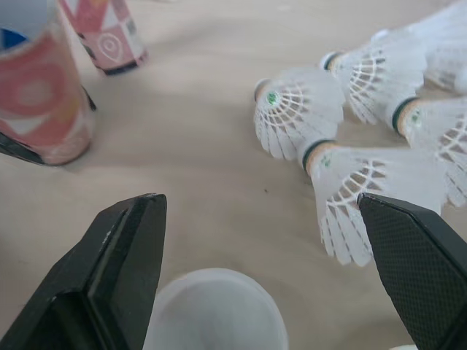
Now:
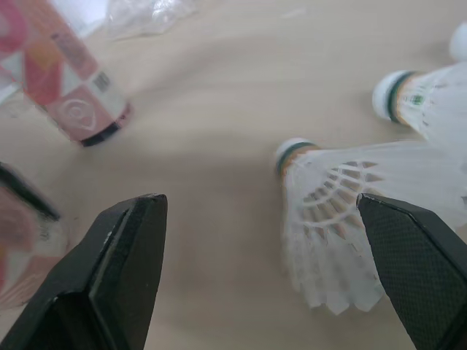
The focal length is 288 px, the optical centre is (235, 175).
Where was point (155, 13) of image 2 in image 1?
out of view
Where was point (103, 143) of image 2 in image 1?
[123, 74]
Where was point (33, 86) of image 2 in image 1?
[81, 16]
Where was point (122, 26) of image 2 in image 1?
out of view
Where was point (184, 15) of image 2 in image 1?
out of view
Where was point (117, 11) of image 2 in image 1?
out of view
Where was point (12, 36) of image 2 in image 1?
out of view
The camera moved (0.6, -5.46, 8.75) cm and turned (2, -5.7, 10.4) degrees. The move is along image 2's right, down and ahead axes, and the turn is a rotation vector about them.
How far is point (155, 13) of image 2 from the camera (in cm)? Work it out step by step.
Match in image 1: out of view, so can't triangulate
Estimated depth ≈ 44.2 cm
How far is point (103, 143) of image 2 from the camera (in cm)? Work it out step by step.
Match in image 1: (123, 74)
Lens distortion: small
With the camera's turn undone = (123, 74) rotated by (-2, 5.7, -10.4) degrees = (141, 107)
Parallax in x = 141 − 103 = 38 px
Pixels from centre = 141 − 235 = -94 px
Depth = (focal length × move right − pixels from centre × move ahead) ÷ parallax = (288 × 0.6 − (-94) × 8.75) ÷ 38 = (172.8 − (-822.5)) ÷ 38 = 995.3 ÷ 38 = 26.2 cm
